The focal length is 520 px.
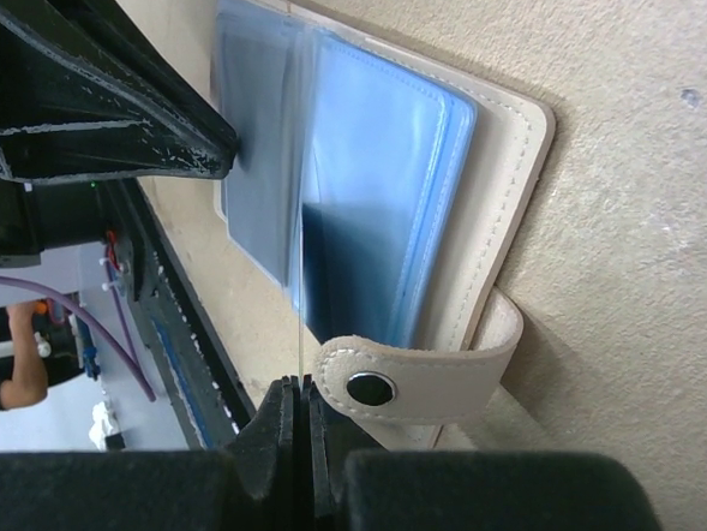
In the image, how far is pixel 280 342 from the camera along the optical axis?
0.765 feet

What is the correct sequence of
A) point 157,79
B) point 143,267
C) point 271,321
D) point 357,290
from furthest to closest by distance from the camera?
point 143,267 > point 271,321 > point 157,79 > point 357,290

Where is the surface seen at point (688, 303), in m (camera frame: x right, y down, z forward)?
(0.055, 0.006, 0.090)

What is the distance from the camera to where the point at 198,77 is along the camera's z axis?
0.829ft

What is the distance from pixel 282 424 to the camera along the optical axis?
99 millimetres

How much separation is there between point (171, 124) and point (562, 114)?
13.1cm

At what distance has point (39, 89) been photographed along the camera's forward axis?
16.8 centimetres

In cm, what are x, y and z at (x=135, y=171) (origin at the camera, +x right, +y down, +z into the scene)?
(-8.4, -3.6, 19.3)

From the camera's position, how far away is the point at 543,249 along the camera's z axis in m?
0.110

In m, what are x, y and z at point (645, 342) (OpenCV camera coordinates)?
(0.052, 0.014, 0.097)

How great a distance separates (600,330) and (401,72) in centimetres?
7.1

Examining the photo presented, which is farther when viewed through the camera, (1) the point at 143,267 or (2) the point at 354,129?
(1) the point at 143,267

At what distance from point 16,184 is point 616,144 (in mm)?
462

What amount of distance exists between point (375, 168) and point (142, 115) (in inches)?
3.70

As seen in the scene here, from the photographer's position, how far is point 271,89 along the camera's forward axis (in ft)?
0.581

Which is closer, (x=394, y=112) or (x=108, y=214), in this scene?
(x=394, y=112)

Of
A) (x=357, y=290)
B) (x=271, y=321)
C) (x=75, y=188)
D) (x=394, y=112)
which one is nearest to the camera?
(x=394, y=112)

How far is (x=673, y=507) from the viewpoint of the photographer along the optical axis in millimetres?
98

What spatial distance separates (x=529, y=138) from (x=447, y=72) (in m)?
0.026

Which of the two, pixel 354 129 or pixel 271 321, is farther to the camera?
pixel 271 321

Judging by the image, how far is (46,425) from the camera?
7.764 feet

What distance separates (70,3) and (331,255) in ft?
0.390

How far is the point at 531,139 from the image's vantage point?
105 mm
